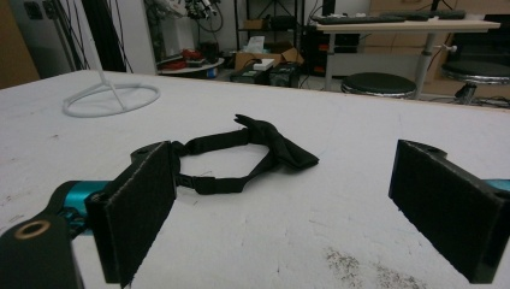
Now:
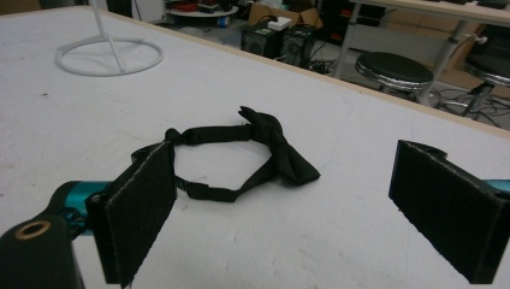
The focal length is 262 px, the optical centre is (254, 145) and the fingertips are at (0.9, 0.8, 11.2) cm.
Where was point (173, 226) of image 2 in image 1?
[186, 218]
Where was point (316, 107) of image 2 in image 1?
[307, 111]
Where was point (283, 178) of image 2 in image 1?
[284, 164]
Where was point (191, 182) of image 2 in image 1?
[198, 177]
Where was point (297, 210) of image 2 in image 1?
[302, 190]
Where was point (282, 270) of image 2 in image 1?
[295, 238]
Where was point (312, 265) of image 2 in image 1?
[323, 231]
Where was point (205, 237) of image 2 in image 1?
[217, 223]
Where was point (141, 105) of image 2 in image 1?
[144, 131]
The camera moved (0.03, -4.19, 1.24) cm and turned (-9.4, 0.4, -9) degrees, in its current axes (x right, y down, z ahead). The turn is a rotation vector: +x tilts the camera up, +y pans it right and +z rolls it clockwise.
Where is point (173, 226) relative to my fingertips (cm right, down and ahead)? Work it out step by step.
In image 1: (186, 218)
Lens distortion: small
Without the rotation = (186, 218) rotated by (9.4, -0.4, 9) degrees = (179, 162)
Parallax in y = 162 − 226 = -64 px
Pixels from centre = 162 − 145 = 17 px
Depth = (focal length × move down − pixels from centre × move ahead) ÷ parallax = (262 × (-4.19) − 17 × 1.24) ÷ (-64) = (-1097.78 − 21.08) ÷ (-64) = -1118.86 ÷ (-64) = 17.5 cm
Right of the camera = (x − centre x) × depth ÷ focal length = (173 − 254) × 17.5 ÷ 262 = -5.4 cm
Down from the camera = (y − centre y) × depth ÷ focal length = (226 − 145) × 17.5 ÷ 262 = 5.4 cm
From the fingertips = (right, down, depth) − fingertips = (-5.4, 5.4, 17.5) − (0.9, 0.8, 11.2) = (-6.3, 4.6, 6.3) cm
Between the fingers? no
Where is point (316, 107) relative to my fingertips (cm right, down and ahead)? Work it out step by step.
In image 1: (307, 111)
Lens distortion: small
Without the rotation = (307, 111) rotated by (9.4, -0.4, 9) degrees = (315, 75)
Parallax in y = 75 − 107 = -32 px
Pixels from centre = 75 − 145 = -70 px
Depth = (focal length × move down − pixels from centre × move ahead) ÷ parallax = (262 × (-4.19) − (-70) × 1.24) ÷ (-32) = (-1097.78 − (-86.8)) ÷ (-32) = -1010.98 ÷ (-32) = 31.6 cm
Right of the camera = (x − centre x) × depth ÷ focal length = (316 − 254) × 31.6 ÷ 262 = 7.5 cm
Down from the camera = (y − centre y) × depth ÷ focal length = (107 − 145) × 31.6 ÷ 262 = -4.6 cm
From the fingertips = (right, down, depth) − fingertips = (7.5, -4.6, 31.6) − (0.9, 0.8, 11.2) = (6.6, -5.4, 20.4) cm
Between the fingers? no
